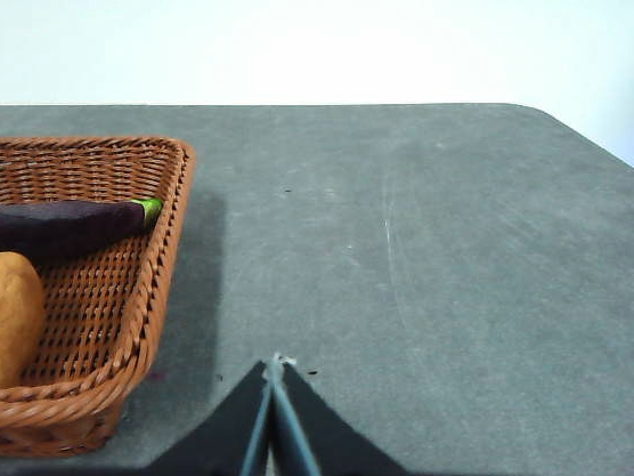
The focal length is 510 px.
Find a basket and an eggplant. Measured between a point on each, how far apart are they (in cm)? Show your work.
Basket: at (105, 296), depth ~ 33.0 cm
Eggplant: at (65, 228), depth ~ 32.6 cm
Gap across the image ~ 4.9 cm
Depth gap = 33.0 - 32.6 = 0.4 cm
Straight-line distance = sqrt(gap across the image**2 + depth gap**2) = sqrt(4.9**2 + 0.4**2) = 4.9 cm
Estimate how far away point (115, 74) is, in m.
0.685
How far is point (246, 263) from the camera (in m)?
0.390
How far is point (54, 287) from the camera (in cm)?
33.5
